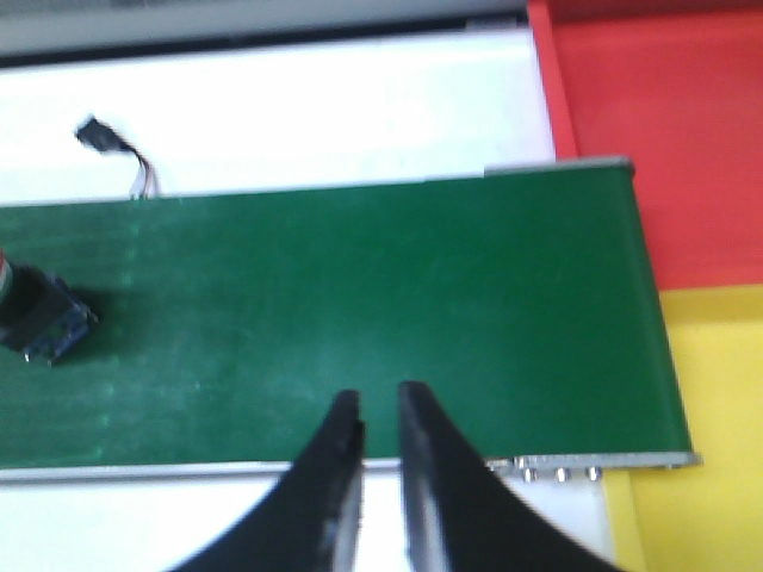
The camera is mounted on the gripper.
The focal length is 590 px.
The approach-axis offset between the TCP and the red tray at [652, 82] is 0.333 m.
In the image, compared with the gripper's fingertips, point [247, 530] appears lower.
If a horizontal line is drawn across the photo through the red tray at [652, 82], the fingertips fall below it.
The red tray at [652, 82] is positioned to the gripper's right.
